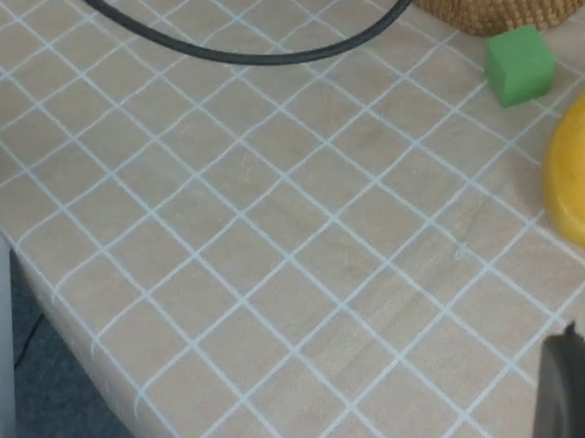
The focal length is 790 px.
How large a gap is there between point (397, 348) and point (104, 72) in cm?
32.3

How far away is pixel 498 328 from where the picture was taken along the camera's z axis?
18.06 inches

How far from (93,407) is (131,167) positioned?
85.4 cm

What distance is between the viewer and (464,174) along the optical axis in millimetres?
519

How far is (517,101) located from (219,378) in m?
0.273

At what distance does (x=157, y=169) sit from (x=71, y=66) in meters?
0.136

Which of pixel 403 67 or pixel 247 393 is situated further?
pixel 403 67

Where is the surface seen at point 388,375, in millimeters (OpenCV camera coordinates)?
(55, 89, 454)

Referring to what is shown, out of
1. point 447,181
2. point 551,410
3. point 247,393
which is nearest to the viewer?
point 551,410

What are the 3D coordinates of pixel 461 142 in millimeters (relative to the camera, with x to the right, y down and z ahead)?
(115, -52, 534)

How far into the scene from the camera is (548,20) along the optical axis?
0.565m

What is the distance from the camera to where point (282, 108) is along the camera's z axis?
0.574m

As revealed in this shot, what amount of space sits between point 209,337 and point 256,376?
40 millimetres

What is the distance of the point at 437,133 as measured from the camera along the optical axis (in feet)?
1.774

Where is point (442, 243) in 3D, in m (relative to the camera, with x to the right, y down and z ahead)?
(0.094, 0.015, 0.494)

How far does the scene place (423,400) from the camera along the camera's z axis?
1.453ft

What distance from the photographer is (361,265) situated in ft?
1.621

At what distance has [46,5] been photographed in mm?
678

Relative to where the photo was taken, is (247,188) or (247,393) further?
(247,188)

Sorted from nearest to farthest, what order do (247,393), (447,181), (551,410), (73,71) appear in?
(551,410) → (247,393) → (447,181) → (73,71)

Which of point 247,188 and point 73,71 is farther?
point 73,71

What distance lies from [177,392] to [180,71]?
258 millimetres

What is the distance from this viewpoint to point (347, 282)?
0.489m
